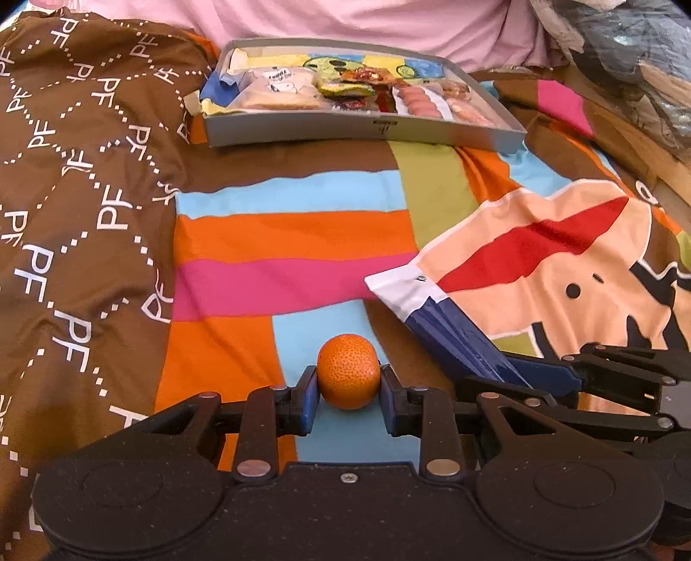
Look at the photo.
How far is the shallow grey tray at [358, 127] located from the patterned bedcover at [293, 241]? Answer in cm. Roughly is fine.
14
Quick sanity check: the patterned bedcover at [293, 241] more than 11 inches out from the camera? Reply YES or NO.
NO
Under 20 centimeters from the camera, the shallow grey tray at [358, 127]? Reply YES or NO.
NO
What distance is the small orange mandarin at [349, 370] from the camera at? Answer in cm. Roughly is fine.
14
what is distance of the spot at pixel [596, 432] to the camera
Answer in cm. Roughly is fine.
8
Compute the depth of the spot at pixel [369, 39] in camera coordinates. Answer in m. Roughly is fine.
0.40
